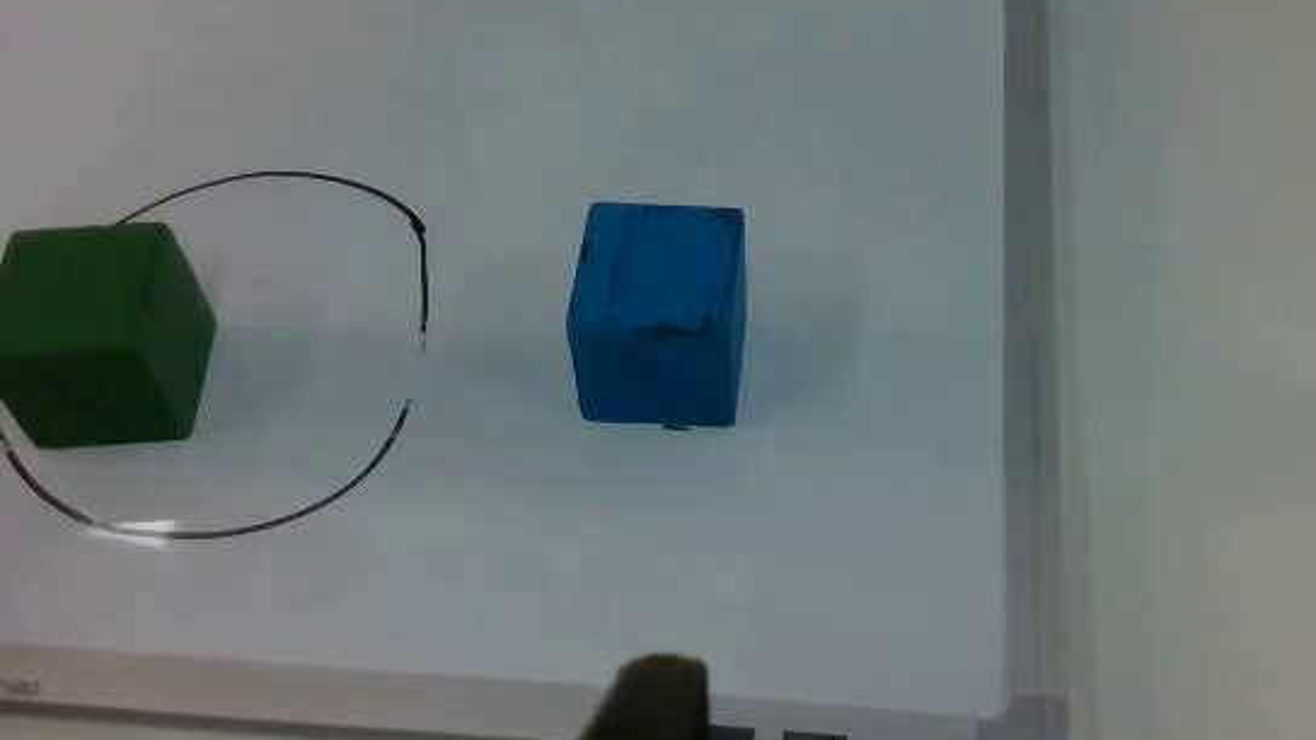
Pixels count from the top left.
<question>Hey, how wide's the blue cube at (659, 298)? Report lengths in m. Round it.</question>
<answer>0.05 m</answer>
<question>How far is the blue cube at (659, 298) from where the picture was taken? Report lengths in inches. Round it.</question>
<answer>Depth: 17 in.</answer>
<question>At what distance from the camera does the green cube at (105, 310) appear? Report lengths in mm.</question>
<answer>435 mm or so.</answer>
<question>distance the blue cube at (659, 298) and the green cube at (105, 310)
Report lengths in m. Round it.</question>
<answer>It comes to 0.16 m.</answer>
